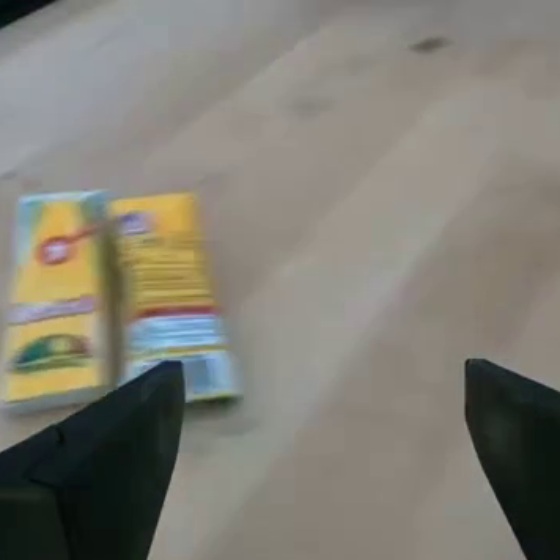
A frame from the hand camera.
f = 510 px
- left or right the yellow pack @ (54, 372): left
- measured depth of the yellow pack @ (54, 372): 16.6 centimetres
